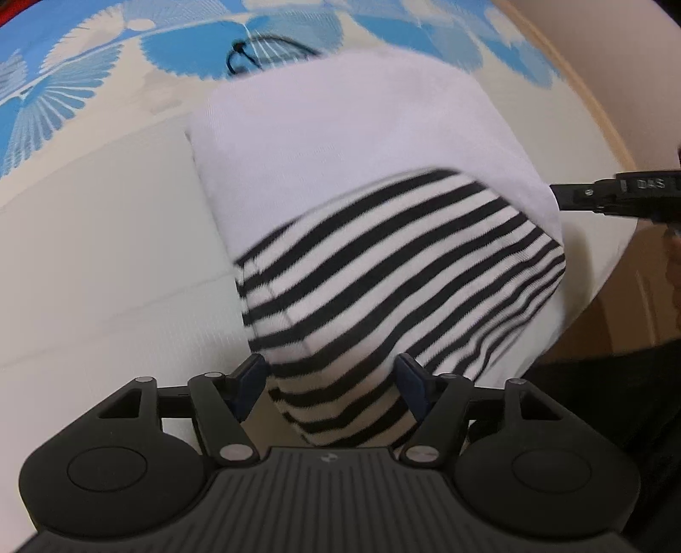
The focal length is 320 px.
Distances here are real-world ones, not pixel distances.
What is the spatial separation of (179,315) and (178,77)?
24.5 centimetres

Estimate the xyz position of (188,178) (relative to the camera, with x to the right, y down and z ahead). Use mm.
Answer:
(-111, -82, 214)

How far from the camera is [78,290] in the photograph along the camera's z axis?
0.170 metres

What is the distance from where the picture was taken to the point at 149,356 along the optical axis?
177mm

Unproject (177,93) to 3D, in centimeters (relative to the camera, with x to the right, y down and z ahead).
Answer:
(-14.9, -18.3, 23.4)

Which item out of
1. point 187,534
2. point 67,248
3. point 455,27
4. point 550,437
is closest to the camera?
point 187,534

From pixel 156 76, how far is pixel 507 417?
14.98 inches

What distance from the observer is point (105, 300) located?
6.93 inches

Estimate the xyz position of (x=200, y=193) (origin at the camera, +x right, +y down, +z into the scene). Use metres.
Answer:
(-0.099, -0.068, 0.214)

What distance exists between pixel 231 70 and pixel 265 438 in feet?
1.101

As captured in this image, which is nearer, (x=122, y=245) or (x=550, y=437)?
(x=550, y=437)

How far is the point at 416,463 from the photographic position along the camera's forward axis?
0.057m

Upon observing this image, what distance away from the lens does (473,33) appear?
447mm

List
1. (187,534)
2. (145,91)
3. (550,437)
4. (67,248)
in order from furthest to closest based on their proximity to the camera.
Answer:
(145,91)
(67,248)
(550,437)
(187,534)

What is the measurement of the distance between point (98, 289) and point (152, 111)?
16.7 centimetres

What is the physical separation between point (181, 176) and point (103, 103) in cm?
15.1

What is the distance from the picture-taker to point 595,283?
1.181 feet

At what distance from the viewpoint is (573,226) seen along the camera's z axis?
35.9cm

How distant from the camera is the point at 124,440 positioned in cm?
5.4

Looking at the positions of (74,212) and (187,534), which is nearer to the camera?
(187,534)

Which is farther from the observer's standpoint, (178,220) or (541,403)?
(178,220)

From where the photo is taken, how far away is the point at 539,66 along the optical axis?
1.651 feet

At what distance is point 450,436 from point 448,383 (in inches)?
1.24
